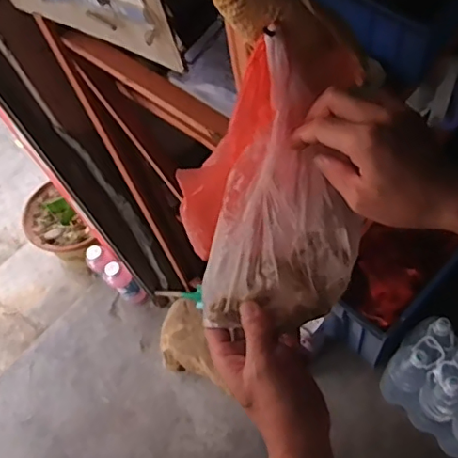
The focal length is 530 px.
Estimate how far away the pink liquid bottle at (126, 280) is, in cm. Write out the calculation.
Edges: (106, 263), (141, 302)
Physical size ≈ 16.0 cm
Size in the image = √((141 - 106)² + (302 - 263)²) = 52 px
Distance from the camera = focal length × physical size / size in the image = 530 × 16.0 / 52 = 163.1 cm
